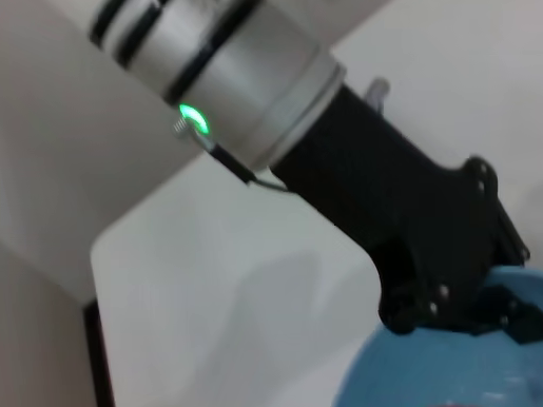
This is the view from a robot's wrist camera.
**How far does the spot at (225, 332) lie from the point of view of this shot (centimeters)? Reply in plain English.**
Approximately 51.6 centimetres.

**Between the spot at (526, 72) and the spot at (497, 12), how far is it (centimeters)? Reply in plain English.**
~10.0 centimetres

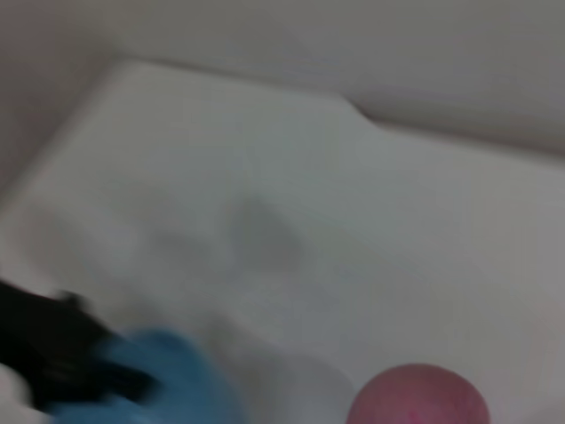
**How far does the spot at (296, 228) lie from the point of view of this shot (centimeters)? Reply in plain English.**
Approximately 46.9 centimetres.

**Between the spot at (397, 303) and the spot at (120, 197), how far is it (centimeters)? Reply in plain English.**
~34.2 centimetres

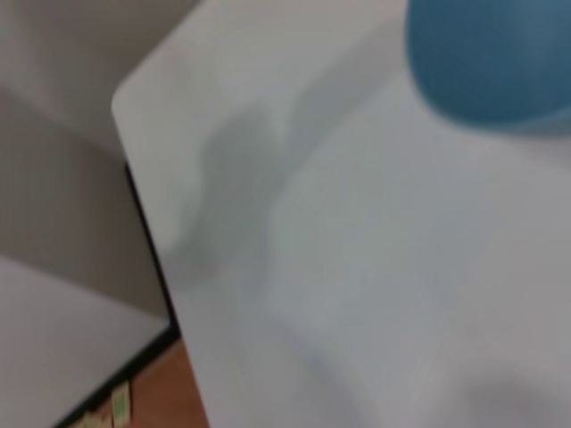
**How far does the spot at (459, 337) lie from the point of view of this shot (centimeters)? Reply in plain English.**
Approximately 29.3 centimetres.

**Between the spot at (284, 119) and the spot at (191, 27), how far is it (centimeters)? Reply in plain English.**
~23.0 centimetres

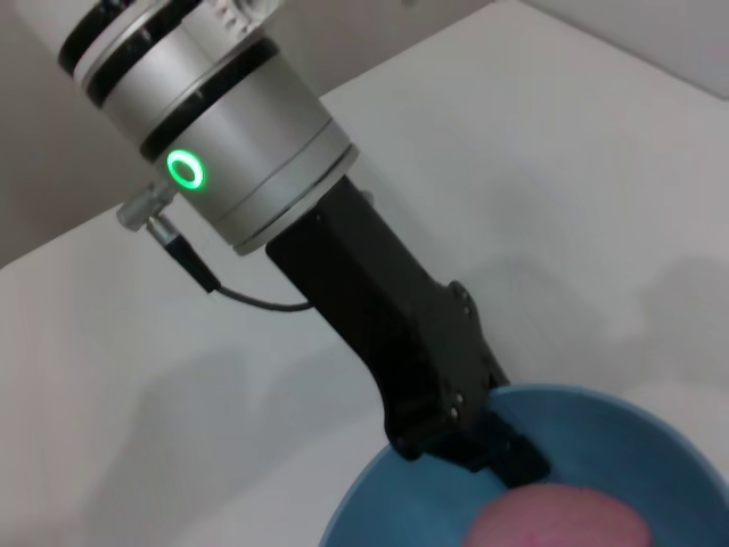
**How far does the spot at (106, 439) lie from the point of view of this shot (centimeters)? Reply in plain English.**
Approximately 47.7 centimetres.

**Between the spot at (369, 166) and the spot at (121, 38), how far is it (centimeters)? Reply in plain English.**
~34.8 centimetres

